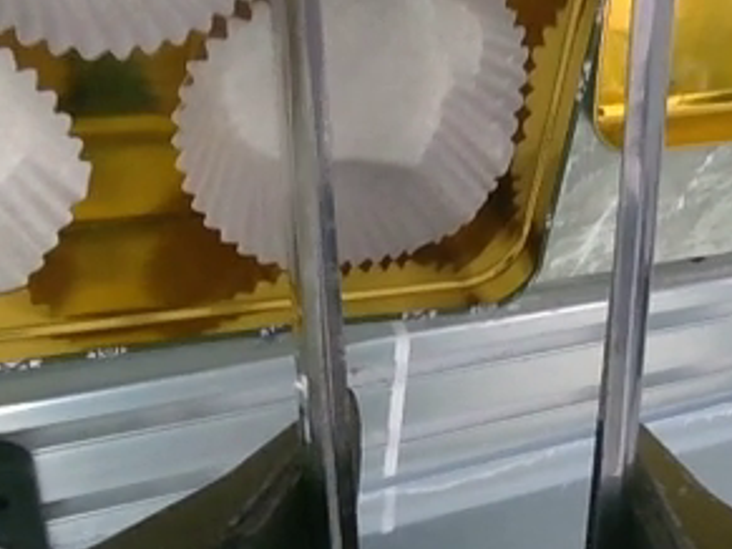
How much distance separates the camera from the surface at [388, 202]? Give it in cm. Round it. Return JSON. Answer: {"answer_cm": 23}
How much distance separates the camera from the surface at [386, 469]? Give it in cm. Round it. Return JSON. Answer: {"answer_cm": 33}
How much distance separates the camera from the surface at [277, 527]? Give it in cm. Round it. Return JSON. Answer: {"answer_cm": 10}
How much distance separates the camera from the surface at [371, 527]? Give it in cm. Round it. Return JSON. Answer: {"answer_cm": 35}
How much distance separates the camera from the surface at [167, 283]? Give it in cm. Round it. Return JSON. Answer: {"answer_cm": 22}
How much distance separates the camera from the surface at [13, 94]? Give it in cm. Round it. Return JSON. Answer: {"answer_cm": 19}
